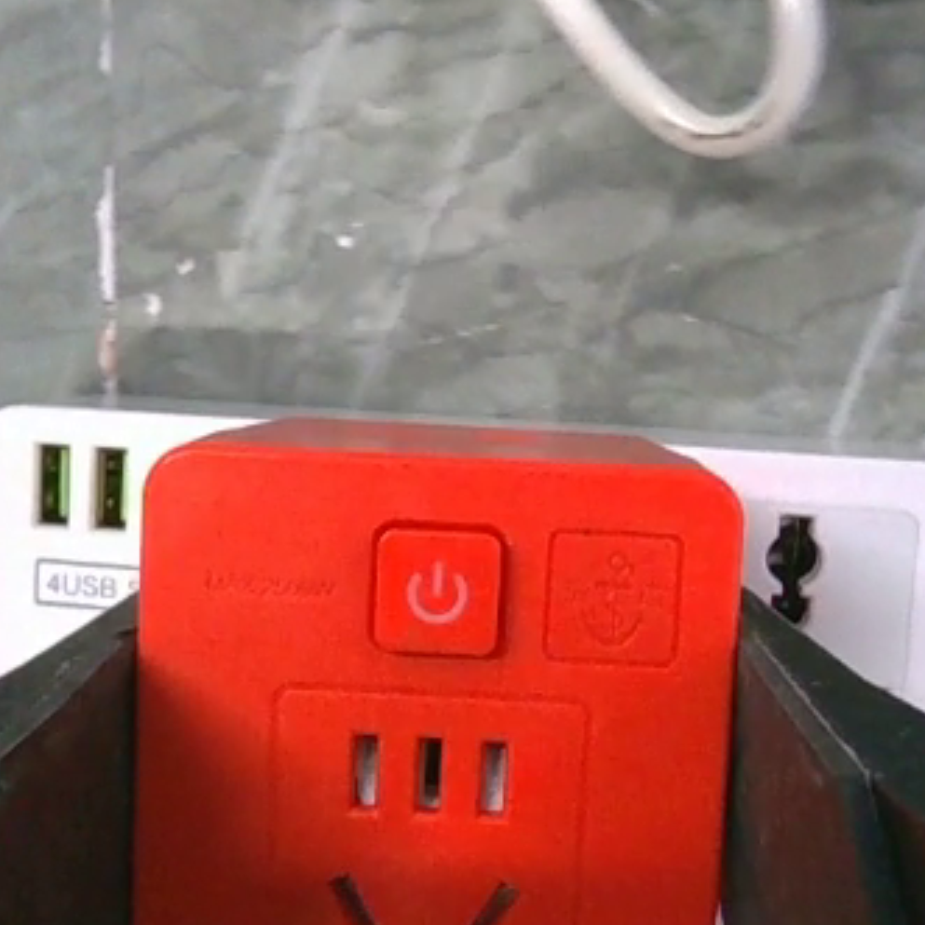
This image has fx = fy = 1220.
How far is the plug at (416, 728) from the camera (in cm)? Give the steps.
Real span ≈ 5.7 cm
Edge pixels: (138, 713), (726, 746)
Span in pixels = √((726 - 138)² + (746 - 713)²) = 589 px
Distance from the camera = focal length · real span / span in pixels = 1220 · 5.7 / 589 = 11.8 cm
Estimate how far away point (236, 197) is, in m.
0.211
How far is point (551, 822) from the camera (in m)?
0.116
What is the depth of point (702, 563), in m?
0.116
